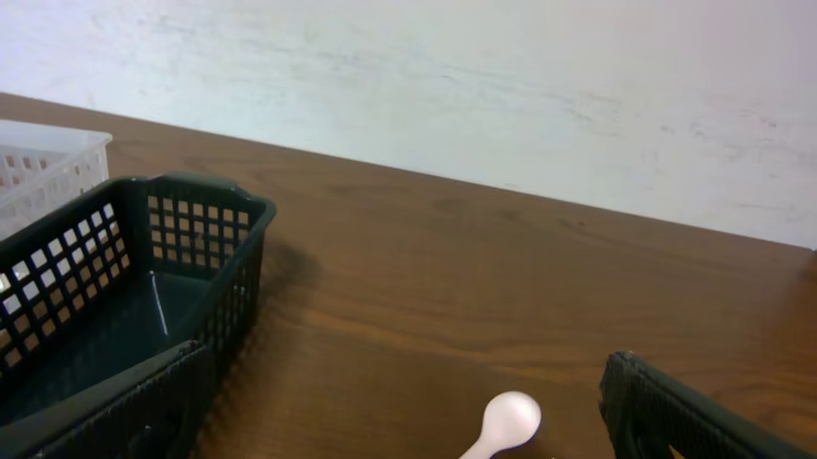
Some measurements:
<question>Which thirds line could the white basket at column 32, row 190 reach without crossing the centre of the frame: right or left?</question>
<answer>left</answer>
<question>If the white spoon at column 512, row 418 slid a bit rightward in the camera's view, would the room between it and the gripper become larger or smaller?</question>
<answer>larger</answer>
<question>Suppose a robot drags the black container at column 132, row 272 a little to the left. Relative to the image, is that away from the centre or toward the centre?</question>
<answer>away from the centre</answer>
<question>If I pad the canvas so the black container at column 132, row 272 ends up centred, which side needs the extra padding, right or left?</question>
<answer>left</answer>
